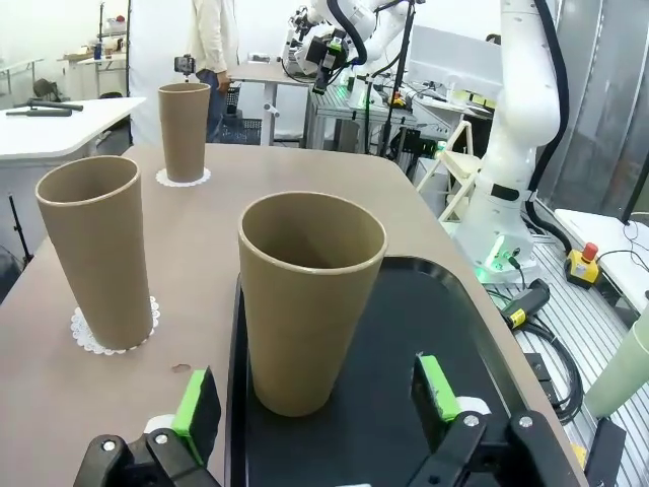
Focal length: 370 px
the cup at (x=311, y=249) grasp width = 2.8 inches
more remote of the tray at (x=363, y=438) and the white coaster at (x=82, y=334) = the white coaster
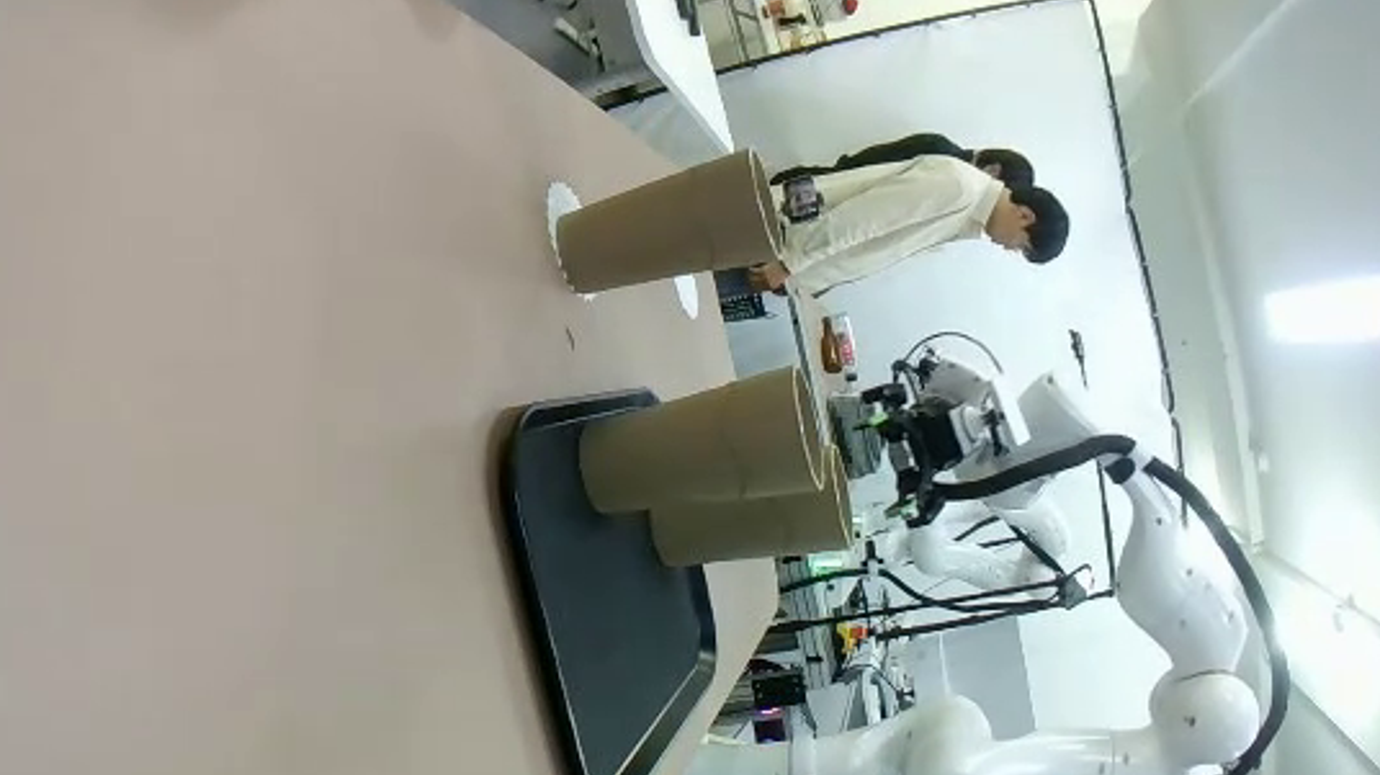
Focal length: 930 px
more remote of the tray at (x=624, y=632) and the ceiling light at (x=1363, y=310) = the ceiling light
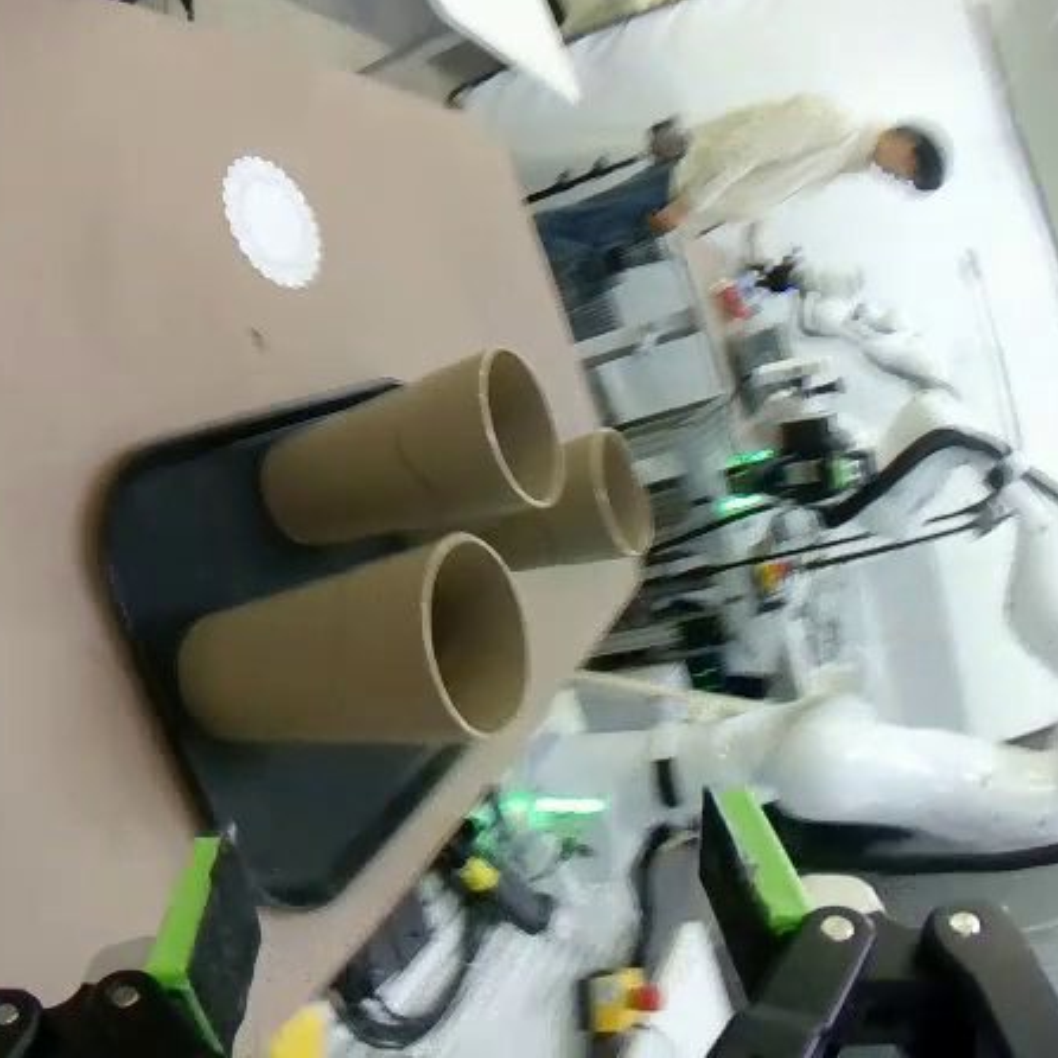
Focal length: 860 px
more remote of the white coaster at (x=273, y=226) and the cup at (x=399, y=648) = the white coaster
